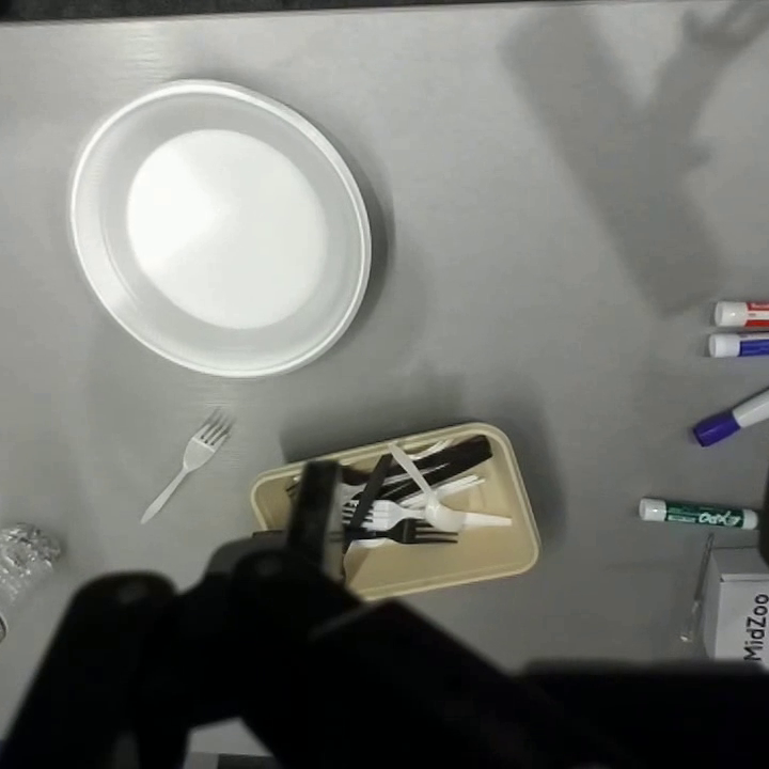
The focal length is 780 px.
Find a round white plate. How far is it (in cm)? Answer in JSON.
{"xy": [219, 217], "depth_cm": 58.2}
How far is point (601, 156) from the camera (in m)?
0.543
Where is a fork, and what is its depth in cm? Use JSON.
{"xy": [205, 441], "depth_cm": 68.1}
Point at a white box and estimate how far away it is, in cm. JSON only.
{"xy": [760, 631], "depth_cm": 68.3}
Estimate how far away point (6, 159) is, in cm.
57.7
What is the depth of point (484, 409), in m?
0.646
